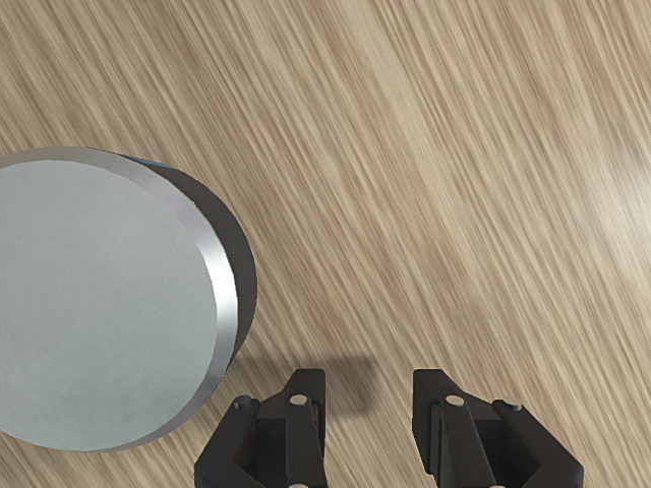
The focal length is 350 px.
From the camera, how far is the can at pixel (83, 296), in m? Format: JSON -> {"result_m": 0.089}
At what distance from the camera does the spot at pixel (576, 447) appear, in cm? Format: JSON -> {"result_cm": 13.1}
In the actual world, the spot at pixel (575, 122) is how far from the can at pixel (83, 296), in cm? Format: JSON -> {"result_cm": 15.8}
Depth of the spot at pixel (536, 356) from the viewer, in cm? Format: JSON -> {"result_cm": 12.7}
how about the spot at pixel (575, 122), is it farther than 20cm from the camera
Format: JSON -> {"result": false}
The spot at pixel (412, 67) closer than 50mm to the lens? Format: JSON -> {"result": false}
